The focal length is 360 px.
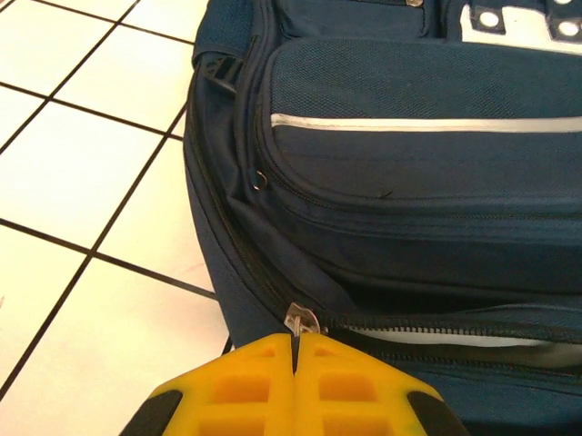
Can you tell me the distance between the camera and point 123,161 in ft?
0.819

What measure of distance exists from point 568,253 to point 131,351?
213 millimetres

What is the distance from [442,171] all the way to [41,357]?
0.223m

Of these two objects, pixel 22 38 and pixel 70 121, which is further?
pixel 22 38

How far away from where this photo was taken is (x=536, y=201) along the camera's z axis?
0.483 feet

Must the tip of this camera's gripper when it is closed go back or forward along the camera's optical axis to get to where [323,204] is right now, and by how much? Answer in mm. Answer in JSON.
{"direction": "forward", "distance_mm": 59}

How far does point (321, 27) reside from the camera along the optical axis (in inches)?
9.90

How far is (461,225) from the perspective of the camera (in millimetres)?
146

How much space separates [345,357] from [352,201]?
84 millimetres

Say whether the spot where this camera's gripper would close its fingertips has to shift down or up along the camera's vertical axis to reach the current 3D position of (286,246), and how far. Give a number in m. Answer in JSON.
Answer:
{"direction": "up", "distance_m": 0.023}

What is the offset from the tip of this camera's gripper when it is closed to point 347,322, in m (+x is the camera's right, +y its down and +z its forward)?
(0.019, 0.001, 0.030)

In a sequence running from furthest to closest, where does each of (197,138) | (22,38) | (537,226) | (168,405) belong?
(22,38) > (197,138) > (537,226) > (168,405)

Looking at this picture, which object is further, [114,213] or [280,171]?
[114,213]

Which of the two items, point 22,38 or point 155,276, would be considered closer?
point 155,276

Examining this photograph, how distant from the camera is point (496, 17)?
26.9 centimetres

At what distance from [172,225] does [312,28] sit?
166mm

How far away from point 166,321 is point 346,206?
123mm

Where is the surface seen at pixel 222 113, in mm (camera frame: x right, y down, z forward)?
(-37, -58, 198)

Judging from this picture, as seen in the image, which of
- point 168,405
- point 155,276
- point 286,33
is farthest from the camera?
point 286,33

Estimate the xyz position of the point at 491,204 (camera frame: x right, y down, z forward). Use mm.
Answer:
(83, -6, 146)

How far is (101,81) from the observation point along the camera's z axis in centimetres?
28.3

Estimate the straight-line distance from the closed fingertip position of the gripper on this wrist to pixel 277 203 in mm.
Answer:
78

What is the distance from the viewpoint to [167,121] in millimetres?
269

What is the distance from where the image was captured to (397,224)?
0.486 feet

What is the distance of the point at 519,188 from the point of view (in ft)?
0.500

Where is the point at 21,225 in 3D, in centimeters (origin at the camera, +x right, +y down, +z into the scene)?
(-16.7, 0.4, 22.2)

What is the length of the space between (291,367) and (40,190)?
23.6 cm
